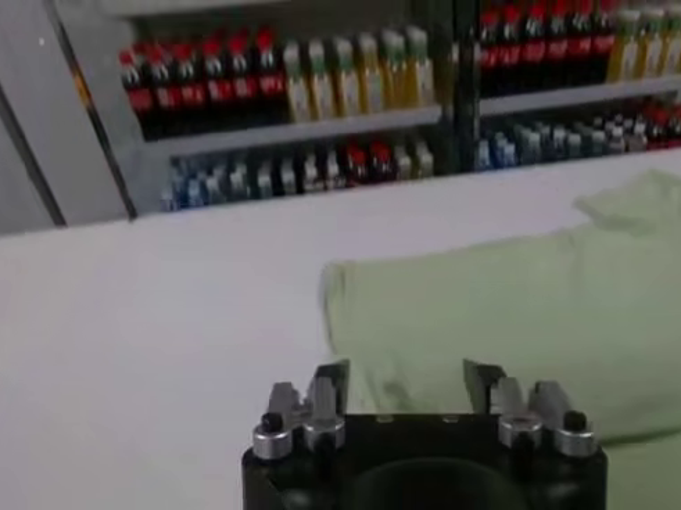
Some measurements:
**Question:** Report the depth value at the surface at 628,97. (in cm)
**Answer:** 155 centimetres

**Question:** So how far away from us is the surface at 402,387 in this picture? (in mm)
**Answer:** 364 millimetres

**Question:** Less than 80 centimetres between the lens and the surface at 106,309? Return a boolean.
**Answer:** true

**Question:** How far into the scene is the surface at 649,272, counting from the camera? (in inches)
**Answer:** 17 inches

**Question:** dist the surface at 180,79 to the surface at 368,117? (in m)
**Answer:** 0.52 metres

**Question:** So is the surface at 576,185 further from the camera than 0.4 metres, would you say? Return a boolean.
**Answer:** true

